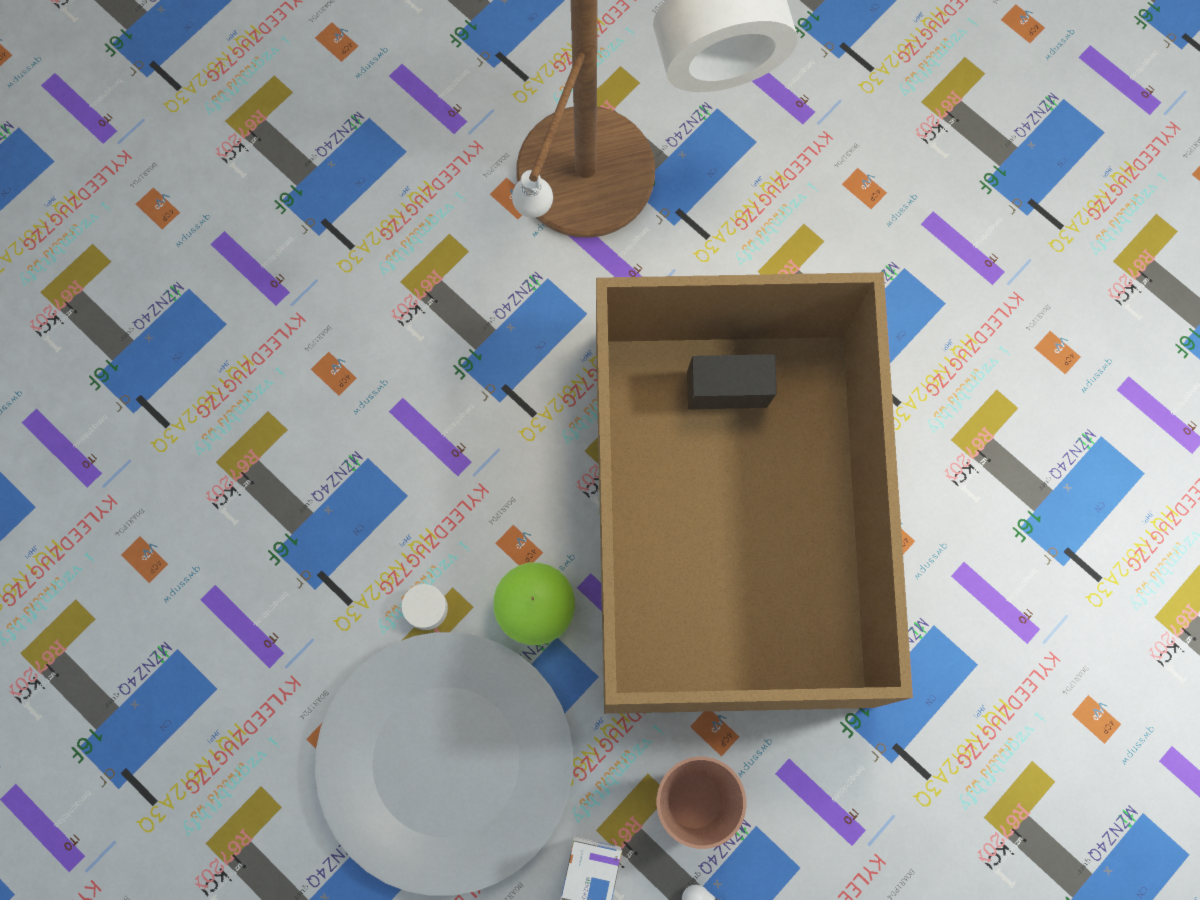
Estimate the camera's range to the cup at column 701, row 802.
approximately 4.5 ft

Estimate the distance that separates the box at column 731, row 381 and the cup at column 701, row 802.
approximately 1.3 ft

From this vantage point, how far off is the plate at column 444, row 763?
approximately 4.5 ft

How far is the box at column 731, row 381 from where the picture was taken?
approximately 4.6 ft

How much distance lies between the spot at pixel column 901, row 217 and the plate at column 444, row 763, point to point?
approximately 2.4 ft

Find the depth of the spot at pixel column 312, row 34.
approximately 5.1 ft

